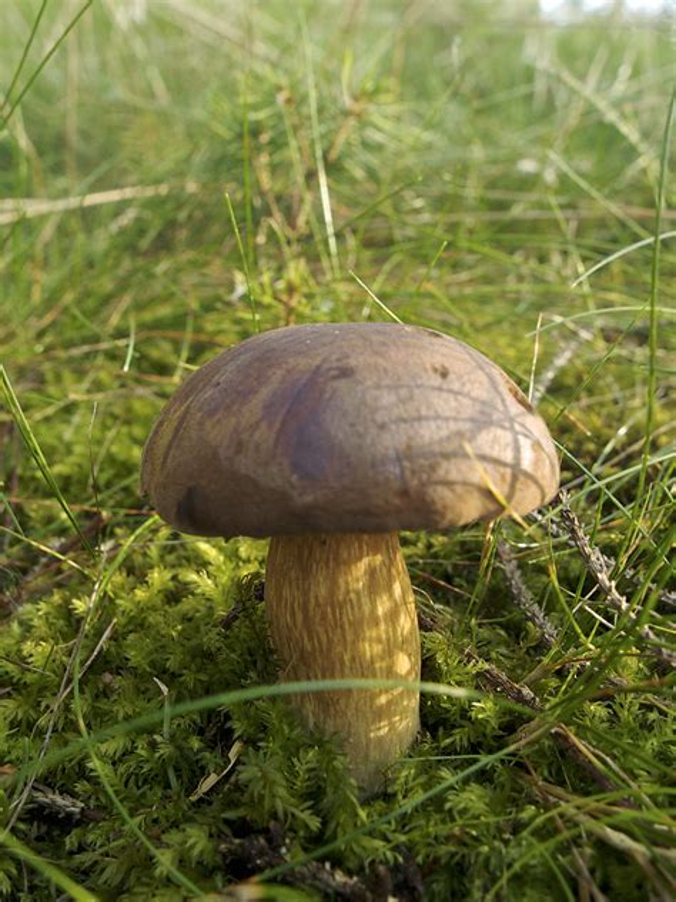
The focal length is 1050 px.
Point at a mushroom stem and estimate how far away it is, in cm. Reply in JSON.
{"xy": [348, 638], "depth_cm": 21.4}
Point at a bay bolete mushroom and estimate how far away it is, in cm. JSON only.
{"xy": [347, 494], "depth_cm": 17.6}
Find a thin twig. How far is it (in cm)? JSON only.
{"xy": [525, 597], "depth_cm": 24.2}
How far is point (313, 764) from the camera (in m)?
0.209
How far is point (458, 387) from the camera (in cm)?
18.8
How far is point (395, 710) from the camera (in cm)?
21.7
